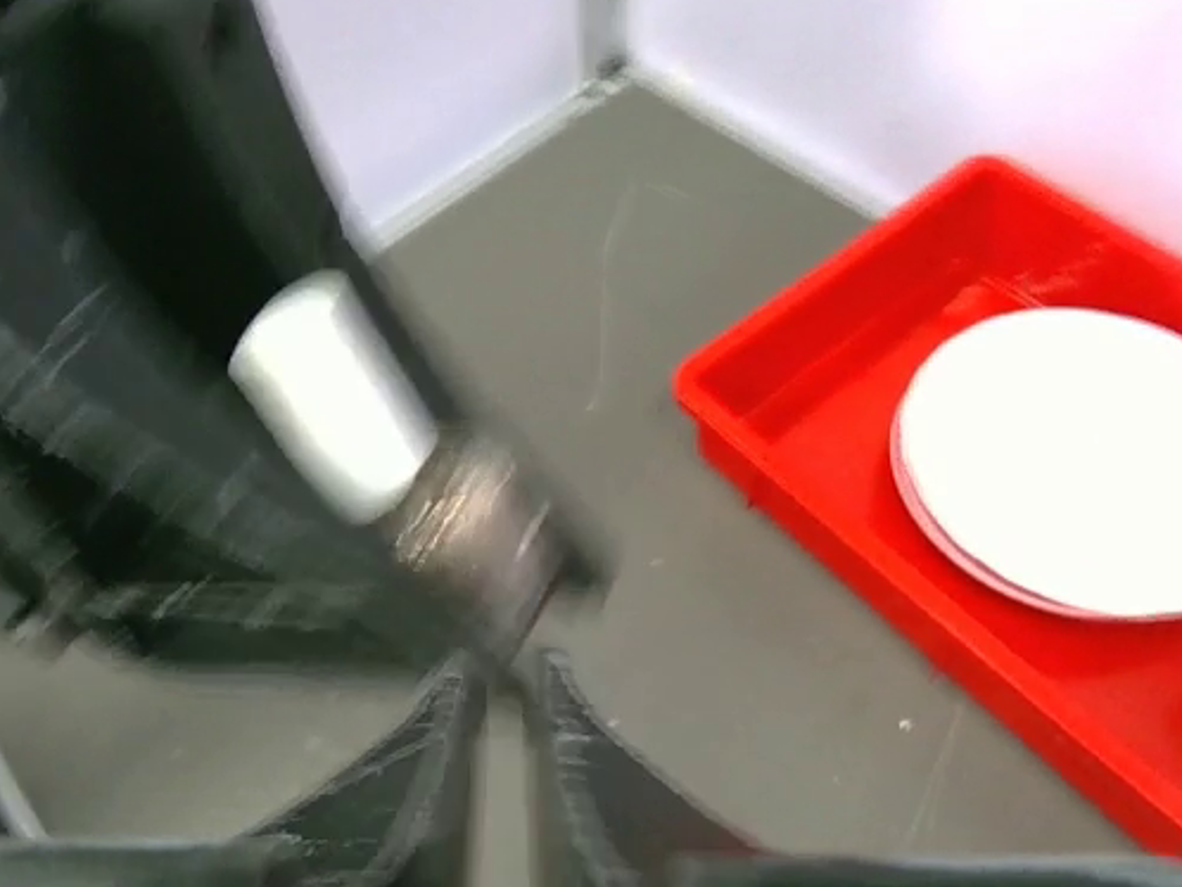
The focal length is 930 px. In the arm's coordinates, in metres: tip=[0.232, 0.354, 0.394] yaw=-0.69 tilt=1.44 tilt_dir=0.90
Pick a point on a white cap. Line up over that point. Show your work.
White cap: at (316, 368)
Spot straight below the gripper: (505, 667)
Offset right in the picture ~ -0.026 m
Offset up in the picture ~ 0.035 m
Picture right, in the arm's axes = (cos(yaw), sin(yaw)) = (cos(-0.69), sin(-0.69)) = (0.771, -0.637)
Picture up, in the arm's axes = (-sin(yaw), cos(yaw)) = (0.637, 0.771)
Move = offset right * picture right + offset up * picture up = -0.026 * (0.771, -0.637) + 0.035 * (0.637, 0.771) = (0.002, 0.044) m
Goal = tip + move = (0.232, 0.354) + (0.002, 0.044) = (0.234, 0.398) m
Length of the move = sqrt(0.002**2 + 0.044**2) = 0.044 m
Already lined up (within 0.02 m)? 0.044 >= 0.02, so no
